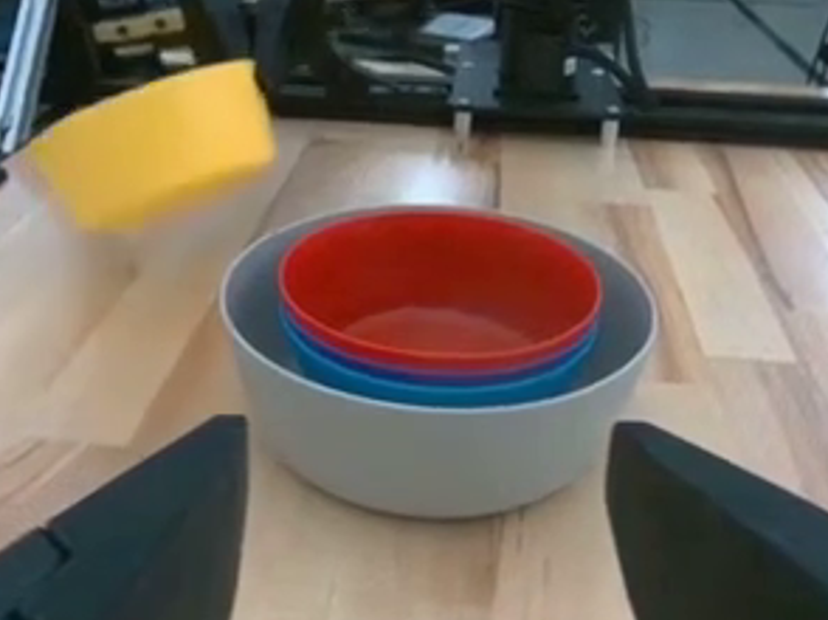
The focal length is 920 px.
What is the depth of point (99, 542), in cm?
7.2
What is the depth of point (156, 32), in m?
0.48
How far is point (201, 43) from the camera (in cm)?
46.9
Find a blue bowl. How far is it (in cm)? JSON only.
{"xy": [547, 384], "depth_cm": 29.6}
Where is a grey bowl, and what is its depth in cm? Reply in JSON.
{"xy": [415, 460], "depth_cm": 28.3}
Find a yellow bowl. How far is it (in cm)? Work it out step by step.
Position in the image: (173, 139)
Edge pixels: (52, 187), (267, 110)
Size in the image = √((267 - 52)² + (187 - 110)²) = 228 px
Real size ≈ 10.0 cm
Distance from the camera = focal length · real size / size in the image = 920 · 10.0 / 228 = 40.4 cm
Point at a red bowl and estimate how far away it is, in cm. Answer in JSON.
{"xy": [429, 288], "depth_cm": 38.4}
